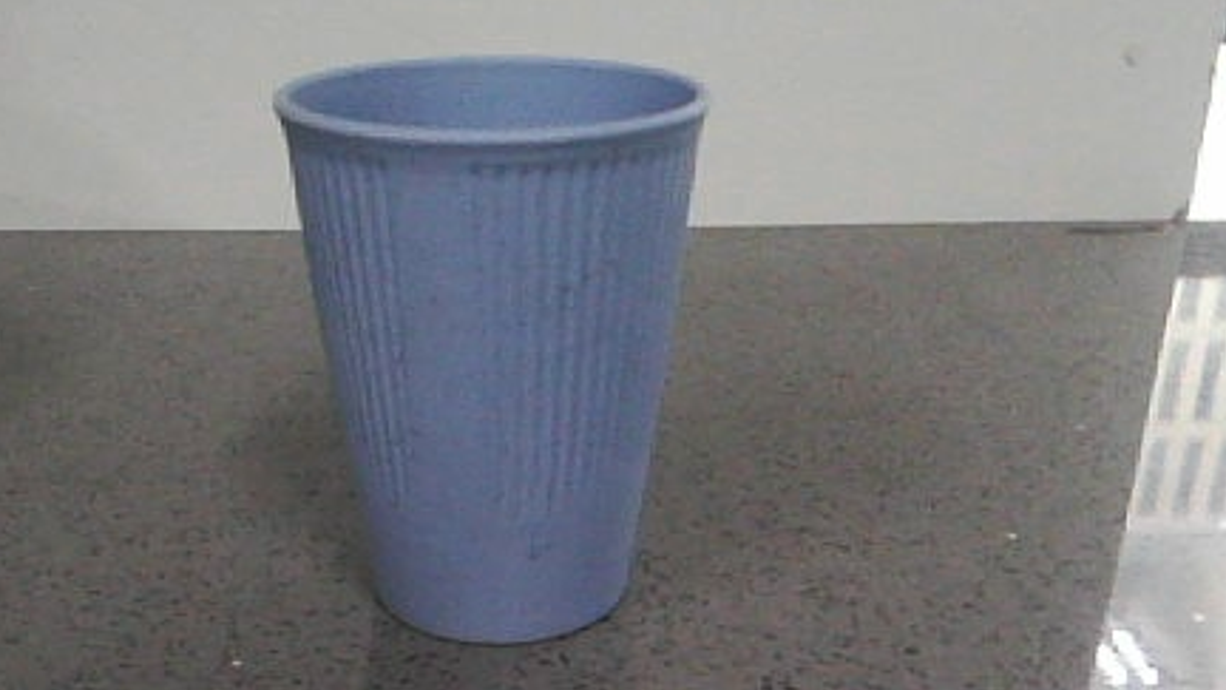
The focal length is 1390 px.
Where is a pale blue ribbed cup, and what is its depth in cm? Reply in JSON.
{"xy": [495, 342], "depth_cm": 24.3}
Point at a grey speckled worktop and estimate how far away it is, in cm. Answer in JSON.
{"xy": [898, 685], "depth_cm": 27.6}
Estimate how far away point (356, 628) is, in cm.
29.1
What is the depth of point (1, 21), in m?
0.529
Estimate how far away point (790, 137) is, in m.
0.560
